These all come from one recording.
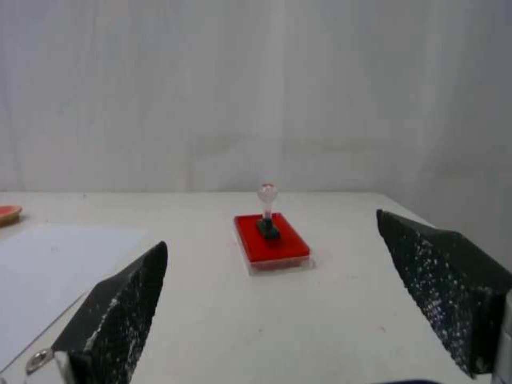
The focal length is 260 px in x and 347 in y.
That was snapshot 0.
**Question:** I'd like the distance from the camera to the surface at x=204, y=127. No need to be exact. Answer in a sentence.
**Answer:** It's 57 cm away.

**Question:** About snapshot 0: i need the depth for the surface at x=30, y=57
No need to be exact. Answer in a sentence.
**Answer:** I'd estimate 53 cm.

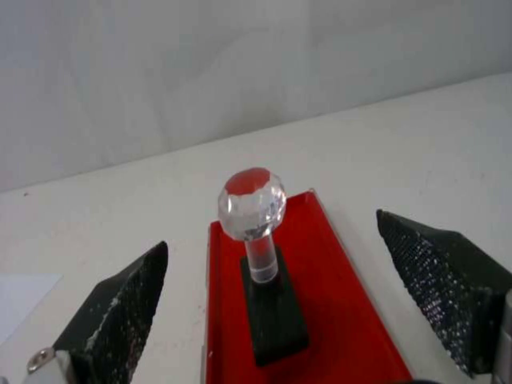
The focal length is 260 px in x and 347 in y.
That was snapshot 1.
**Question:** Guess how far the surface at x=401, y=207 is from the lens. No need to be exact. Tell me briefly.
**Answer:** 20 cm or so.

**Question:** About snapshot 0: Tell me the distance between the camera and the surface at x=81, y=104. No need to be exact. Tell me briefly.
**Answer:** 55 cm or so.

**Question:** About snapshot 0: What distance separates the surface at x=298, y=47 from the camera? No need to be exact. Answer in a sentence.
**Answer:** The camera is 54 cm from the surface at x=298, y=47.

